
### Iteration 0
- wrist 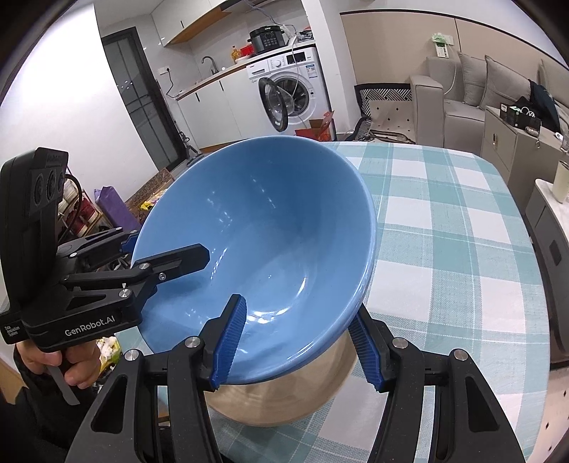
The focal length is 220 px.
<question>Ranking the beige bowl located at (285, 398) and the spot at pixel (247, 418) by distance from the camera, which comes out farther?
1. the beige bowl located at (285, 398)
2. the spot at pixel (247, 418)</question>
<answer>1. the beige bowl located at (285, 398)</answer>
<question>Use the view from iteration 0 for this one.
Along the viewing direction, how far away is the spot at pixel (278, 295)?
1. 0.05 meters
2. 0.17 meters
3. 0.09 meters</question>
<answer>2. 0.17 meters</answer>

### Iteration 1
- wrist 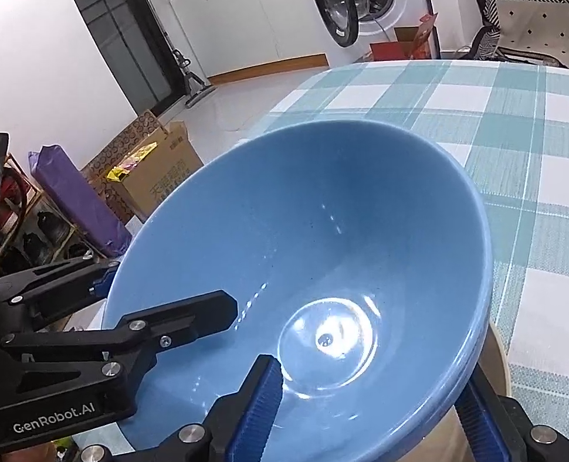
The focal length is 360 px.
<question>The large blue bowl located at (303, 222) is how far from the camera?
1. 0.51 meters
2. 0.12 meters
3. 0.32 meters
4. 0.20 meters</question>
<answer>4. 0.20 meters</answer>
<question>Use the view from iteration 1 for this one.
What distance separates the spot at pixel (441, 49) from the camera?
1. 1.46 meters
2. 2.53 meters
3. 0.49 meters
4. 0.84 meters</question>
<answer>1. 1.46 meters</answer>
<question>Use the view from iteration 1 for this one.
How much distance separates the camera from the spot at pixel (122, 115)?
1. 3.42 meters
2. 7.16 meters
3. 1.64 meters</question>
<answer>3. 1.64 meters</answer>
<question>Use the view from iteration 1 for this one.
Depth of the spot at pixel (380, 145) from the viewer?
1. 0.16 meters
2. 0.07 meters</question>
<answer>1. 0.16 meters</answer>
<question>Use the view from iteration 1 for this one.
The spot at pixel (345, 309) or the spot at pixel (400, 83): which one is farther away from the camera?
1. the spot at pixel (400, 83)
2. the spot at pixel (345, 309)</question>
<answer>1. the spot at pixel (400, 83)</answer>
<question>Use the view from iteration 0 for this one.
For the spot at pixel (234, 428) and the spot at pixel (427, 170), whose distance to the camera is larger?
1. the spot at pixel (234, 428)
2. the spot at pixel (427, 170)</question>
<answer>2. the spot at pixel (427, 170)</answer>
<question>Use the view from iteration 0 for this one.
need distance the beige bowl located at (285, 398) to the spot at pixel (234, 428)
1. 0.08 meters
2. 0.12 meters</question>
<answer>1. 0.08 meters</answer>
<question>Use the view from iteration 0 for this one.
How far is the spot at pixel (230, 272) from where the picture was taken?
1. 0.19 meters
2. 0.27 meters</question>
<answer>1. 0.19 meters</answer>
